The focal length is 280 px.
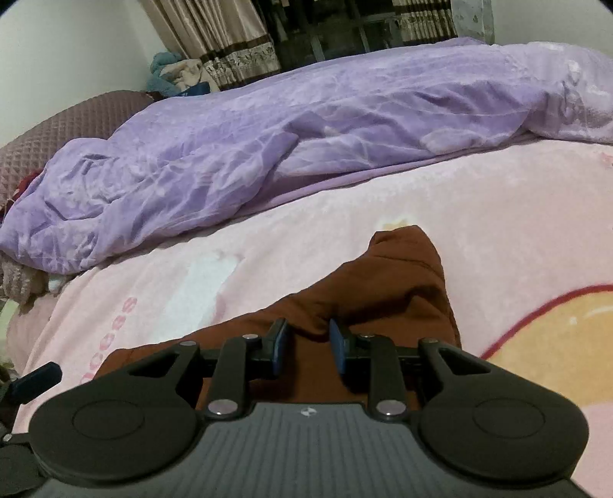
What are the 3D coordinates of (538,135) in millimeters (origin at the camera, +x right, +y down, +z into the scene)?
(342, -180, 295)

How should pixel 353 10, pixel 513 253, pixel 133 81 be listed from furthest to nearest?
1. pixel 353 10
2. pixel 133 81
3. pixel 513 253

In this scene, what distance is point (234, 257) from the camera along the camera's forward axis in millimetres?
311

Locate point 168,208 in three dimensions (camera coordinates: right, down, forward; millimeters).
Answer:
(-210, -73, 395)

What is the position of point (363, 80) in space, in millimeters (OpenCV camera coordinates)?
(107, -337, 469)

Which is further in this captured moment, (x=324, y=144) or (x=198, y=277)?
(x=324, y=144)

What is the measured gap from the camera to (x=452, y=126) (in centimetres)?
33.2

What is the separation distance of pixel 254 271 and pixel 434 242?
0.567ft

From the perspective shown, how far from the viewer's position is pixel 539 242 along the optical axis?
193 mm

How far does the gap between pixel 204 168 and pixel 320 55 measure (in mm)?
3121

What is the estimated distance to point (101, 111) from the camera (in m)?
1.216

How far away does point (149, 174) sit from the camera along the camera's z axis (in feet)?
1.759

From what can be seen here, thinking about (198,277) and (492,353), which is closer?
(492,353)

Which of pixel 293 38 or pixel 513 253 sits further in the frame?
pixel 293 38

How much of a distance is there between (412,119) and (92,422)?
424 millimetres

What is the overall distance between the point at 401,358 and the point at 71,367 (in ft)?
1.305

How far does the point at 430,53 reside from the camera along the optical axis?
463mm

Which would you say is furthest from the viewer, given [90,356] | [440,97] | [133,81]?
[133,81]

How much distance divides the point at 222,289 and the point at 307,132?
0.245 m

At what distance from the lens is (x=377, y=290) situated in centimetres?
15.0

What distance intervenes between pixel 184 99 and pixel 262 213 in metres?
1.424

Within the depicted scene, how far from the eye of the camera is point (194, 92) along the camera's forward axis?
5.981 ft

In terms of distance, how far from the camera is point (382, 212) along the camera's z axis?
0.951 feet
